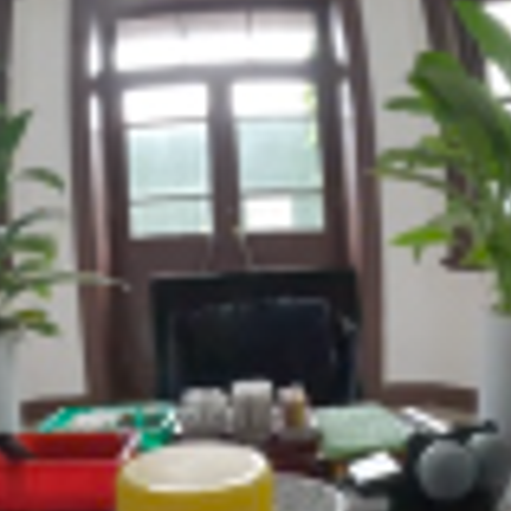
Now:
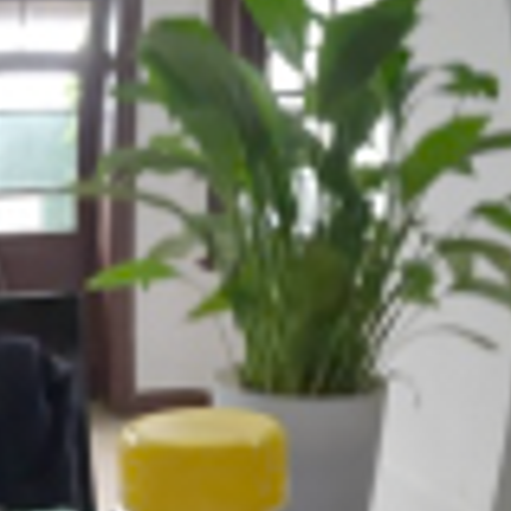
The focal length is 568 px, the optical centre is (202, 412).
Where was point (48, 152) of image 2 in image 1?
[293, 155]
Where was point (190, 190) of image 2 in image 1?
[429, 192]
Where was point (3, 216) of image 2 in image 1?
[255, 215]
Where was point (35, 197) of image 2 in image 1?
[285, 197]
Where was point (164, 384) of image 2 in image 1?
[410, 378]
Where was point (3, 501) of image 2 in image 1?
hidden
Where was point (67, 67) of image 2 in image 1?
[301, 75]
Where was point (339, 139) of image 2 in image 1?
out of view
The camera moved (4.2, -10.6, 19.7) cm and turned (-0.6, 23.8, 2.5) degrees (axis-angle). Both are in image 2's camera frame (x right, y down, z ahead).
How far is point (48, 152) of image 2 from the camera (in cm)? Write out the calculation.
Match in image 1: (293, 155)
Lens distortion: too large to triangulate
Depth by eye ≈ 308.1 cm
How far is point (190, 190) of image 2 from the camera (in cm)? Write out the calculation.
Match in image 1: (429, 192)
Lens distortion: too large to triangulate
Depth by eye ≈ 311.0 cm
